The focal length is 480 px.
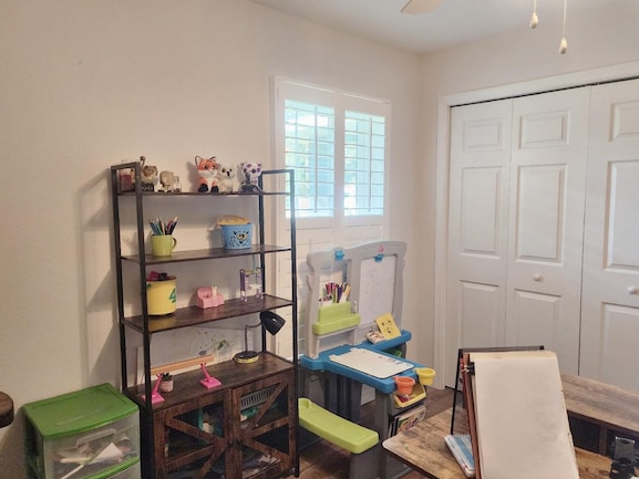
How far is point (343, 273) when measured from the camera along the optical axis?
3008 mm

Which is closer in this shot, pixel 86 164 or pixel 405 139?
pixel 86 164

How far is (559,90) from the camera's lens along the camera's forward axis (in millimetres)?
2795

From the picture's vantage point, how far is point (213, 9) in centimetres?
238

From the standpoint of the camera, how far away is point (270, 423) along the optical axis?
2345 millimetres

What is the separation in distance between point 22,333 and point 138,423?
59 centimetres

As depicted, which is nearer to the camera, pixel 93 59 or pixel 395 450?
pixel 395 450

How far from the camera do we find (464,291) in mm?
3360

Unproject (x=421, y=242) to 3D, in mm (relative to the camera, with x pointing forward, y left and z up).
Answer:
(3547, -764, -25)

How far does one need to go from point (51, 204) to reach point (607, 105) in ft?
9.29

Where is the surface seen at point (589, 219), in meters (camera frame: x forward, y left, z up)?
(2.71, -1.56, 0.11)

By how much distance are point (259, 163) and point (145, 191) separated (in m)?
0.75

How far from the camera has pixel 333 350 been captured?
2.82 meters

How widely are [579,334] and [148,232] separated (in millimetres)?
2477

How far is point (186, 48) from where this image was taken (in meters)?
2.31

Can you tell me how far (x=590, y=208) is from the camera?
2.70 metres

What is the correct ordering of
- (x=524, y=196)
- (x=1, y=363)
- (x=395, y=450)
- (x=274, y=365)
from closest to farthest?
(x=395, y=450) → (x=1, y=363) → (x=274, y=365) → (x=524, y=196)

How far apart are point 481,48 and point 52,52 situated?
2.47 meters

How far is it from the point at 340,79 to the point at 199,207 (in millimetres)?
1237

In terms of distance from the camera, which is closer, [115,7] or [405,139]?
[115,7]

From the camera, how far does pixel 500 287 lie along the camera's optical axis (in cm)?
316

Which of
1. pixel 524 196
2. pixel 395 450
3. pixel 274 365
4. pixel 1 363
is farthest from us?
pixel 524 196

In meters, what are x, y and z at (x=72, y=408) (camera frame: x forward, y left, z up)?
(1.92, 0.98, -0.67)
